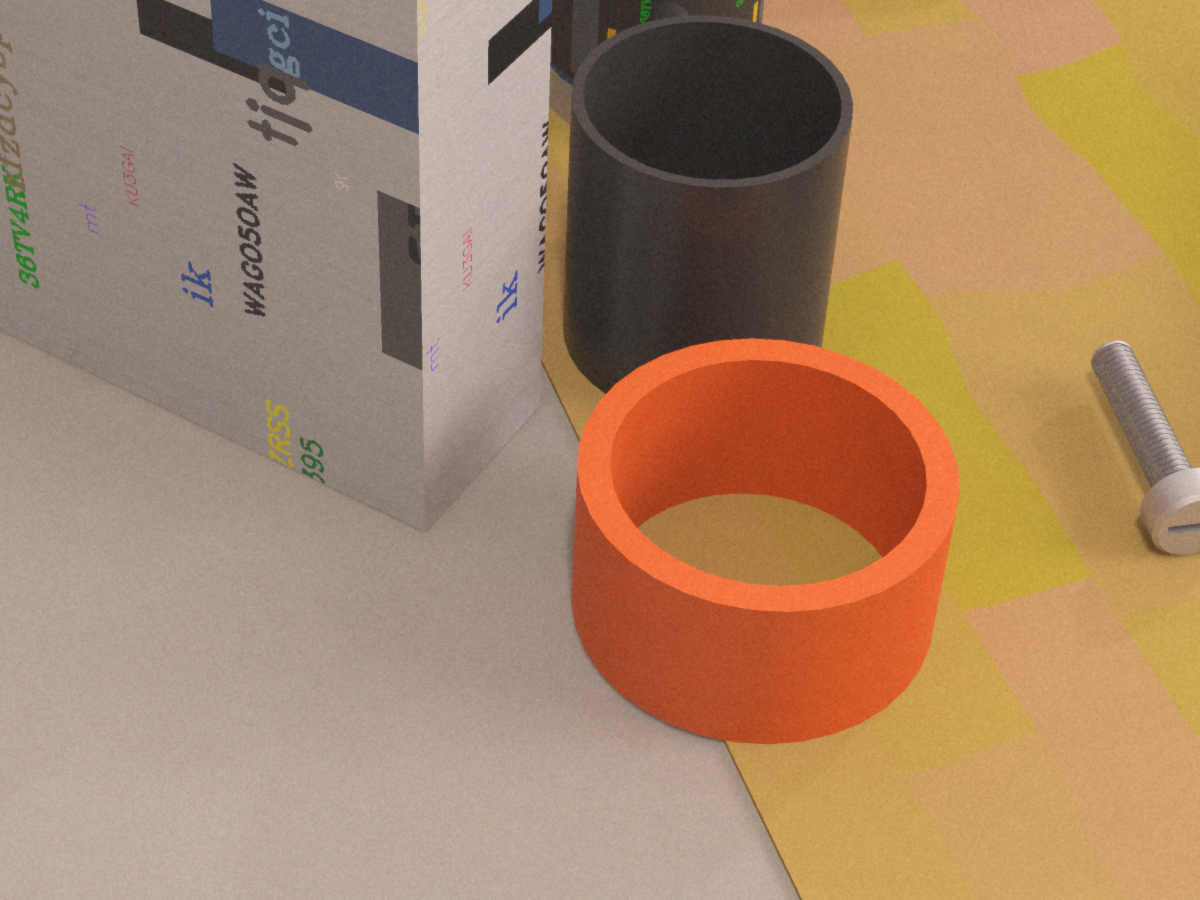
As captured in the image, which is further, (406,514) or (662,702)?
(406,514)

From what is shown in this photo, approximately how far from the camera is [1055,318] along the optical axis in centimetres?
73.0

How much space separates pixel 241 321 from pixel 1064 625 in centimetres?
22.2

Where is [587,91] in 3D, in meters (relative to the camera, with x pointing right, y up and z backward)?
(-0.003, 0.094, -0.673)

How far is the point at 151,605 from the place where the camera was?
25.29 inches

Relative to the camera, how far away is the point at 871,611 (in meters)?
0.591

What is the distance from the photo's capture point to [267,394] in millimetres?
663

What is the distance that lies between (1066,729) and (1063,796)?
2.1 centimetres

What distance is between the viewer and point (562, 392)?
0.700 meters

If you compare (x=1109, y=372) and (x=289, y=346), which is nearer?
(x=289, y=346)

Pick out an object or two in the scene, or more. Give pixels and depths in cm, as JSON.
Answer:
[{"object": "mug", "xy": [698, 234], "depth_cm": 64.8}]

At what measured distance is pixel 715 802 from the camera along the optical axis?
1.987ft

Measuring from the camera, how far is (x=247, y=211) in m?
0.621

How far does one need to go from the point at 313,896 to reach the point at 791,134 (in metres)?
0.251

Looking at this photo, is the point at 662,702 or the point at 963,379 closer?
the point at 662,702

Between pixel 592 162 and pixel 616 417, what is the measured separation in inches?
2.81

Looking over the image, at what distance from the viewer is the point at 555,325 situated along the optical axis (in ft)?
2.361

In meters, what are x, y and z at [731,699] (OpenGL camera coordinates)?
(0.031, -0.059, -0.606)
